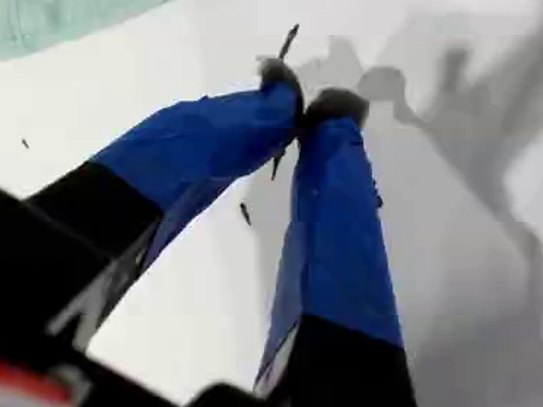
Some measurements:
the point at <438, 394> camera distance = 8 in
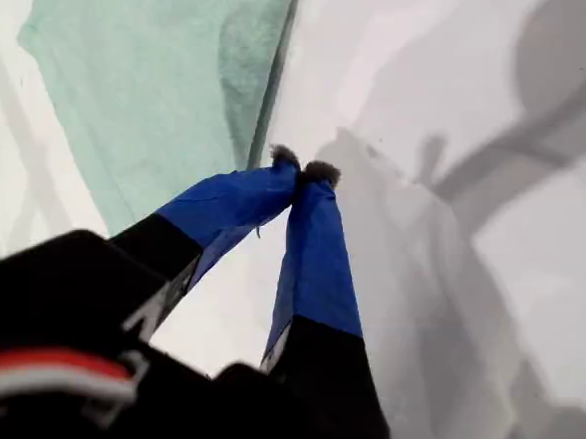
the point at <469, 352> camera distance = 7 in
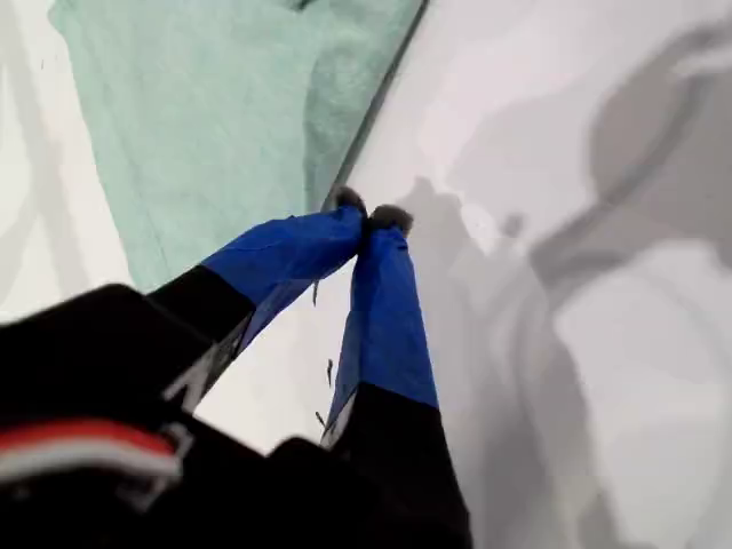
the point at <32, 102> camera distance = 15 in
